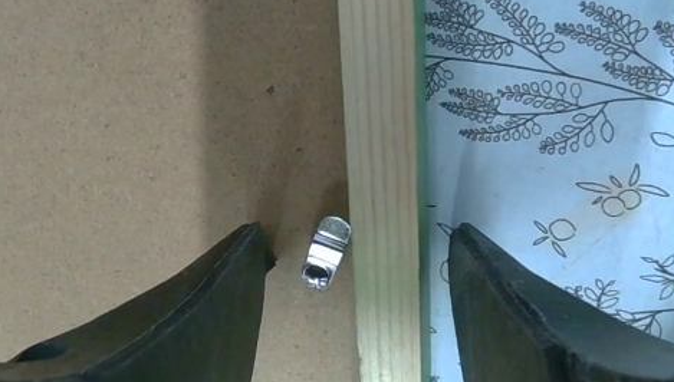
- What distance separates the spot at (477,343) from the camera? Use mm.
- Roughly 110 millimetres.
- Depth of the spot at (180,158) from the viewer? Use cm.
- Roughly 16.2 centimetres.
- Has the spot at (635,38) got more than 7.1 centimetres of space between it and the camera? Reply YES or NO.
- YES.
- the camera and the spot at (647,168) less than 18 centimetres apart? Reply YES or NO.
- YES.
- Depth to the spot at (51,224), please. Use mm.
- Roughly 176 millimetres.
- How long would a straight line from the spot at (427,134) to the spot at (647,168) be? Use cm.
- Roughly 5.0 centimetres.
